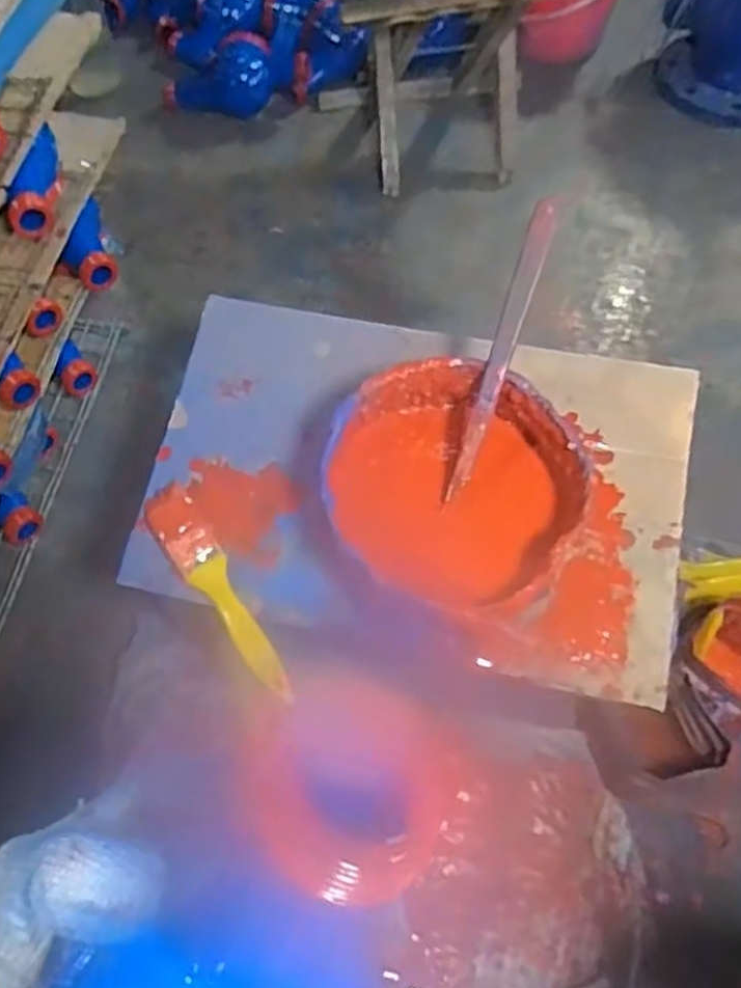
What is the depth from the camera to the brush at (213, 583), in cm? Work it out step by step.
Edges: (149, 499), (290, 697)
True size parallel to the image plane ≈ 17.4 cm
Apparent size = √((290 − 149)² + (697 − 499)²) = 243 px
Focal length ≈ 820 px
Distance = focal length × true size ÷ apparent size = 820 × 17.4 ÷ 243 = 58.7 cm
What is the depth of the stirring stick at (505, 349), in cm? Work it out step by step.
Edges: (551, 197), (449, 502)
True size parallel to the image plane ≈ 20.8 cm
Apparent size = √((551 − 449)² + (502 − 197)²) = 322 px
Distance = focal length × true size ÷ apparent size = 820 × 20.8 ÷ 322 = 53.0 cm
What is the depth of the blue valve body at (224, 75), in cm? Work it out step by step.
Edges: (165, 89), (275, 89)
True size parallel to the image plane ≈ 16.2 cm
Apparent size = 275 − 165 = 110 px
Distance = focal length × true size ÷ apparent size = 820 × 16.2 ÷ 110 = 120.8 cm
